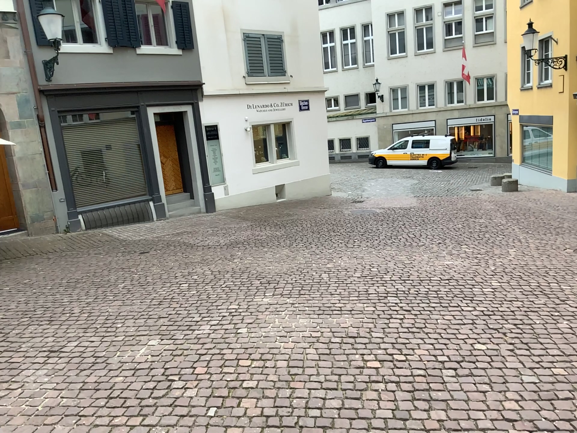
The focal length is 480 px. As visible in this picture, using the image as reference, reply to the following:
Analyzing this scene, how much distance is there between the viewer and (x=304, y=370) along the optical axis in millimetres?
3350

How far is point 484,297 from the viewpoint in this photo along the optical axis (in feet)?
15.9

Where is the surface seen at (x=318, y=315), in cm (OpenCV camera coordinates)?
(32, 92, 446)

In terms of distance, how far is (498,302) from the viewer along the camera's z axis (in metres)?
4.69

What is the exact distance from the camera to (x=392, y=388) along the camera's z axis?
3064mm

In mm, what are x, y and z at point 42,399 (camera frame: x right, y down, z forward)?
(-1533, 1162, 3057)

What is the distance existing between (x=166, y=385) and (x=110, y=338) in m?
1.17

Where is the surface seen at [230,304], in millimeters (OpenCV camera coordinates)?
(-549, 898, 4914)

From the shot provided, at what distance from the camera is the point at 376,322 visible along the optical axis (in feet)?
13.9

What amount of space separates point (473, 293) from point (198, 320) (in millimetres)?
2819

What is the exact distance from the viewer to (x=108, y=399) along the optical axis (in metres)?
3.04

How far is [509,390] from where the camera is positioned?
118 inches

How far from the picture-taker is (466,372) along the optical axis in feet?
10.7

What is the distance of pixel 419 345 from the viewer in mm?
3727

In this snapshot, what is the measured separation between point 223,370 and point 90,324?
70.8 inches
